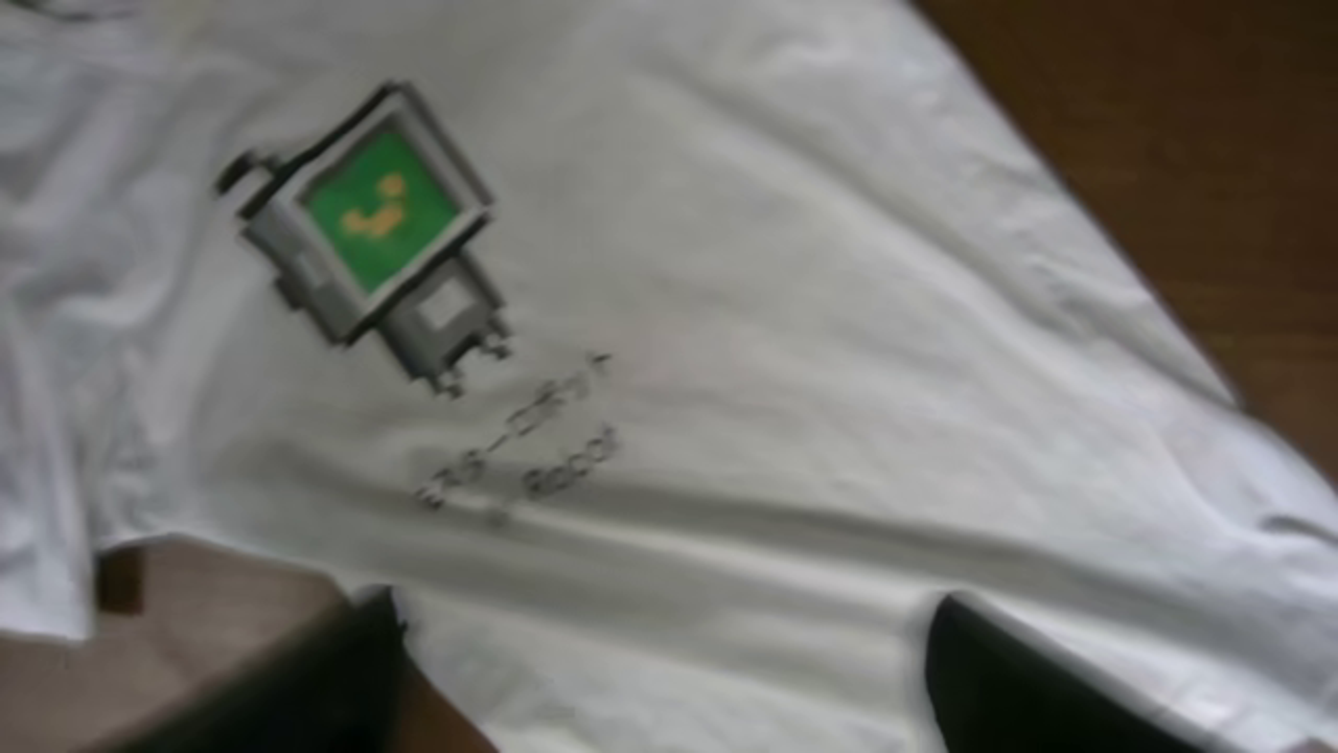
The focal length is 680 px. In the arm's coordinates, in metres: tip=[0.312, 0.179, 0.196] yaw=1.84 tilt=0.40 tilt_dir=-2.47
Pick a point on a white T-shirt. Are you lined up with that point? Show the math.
White T-shirt: at (851, 400)
Spot straight below the gripper: (742, 426)
Gap right in the picture ≈ 0.046 m
Gap up in the picture ≈ 0.011 m
Picture right, in the arm's axes = (cos(yaw), sin(yaw)) = (cos(1.84), sin(1.84)) = (-0.266, 0.964)
Picture up, in the arm's axes = (-sin(yaw), cos(yaw)) = (-0.964, -0.266)
Move = gap right · picture right + gap up · picture up = 0.046 · (-0.266, 0.964) + 0.011 · (-0.964, -0.266) = (-0.023, 0.041) m
New position = tip + move = (0.312, 0.179) + (-0.023, 0.041) = (0.289, 0.220) m
Distance to move = √((-0.023)² + 0.041²) = 0.047 m
Lined up (within 0.02 m)? 0.047 ≥ 0.02, so no
